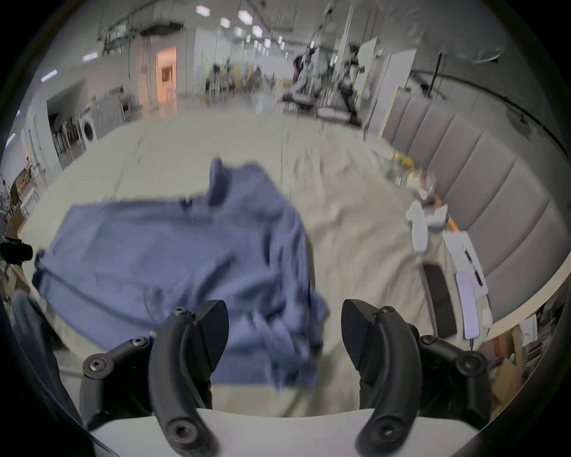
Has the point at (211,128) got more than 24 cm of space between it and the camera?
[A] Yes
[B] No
A

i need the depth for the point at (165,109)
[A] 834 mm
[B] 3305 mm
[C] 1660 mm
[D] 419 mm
B

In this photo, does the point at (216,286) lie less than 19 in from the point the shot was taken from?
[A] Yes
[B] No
A

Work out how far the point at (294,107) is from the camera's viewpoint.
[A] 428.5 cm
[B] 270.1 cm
B

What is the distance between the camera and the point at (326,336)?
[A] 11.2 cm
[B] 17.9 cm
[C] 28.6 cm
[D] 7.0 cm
B

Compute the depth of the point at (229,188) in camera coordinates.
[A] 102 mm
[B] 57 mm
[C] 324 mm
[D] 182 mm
C

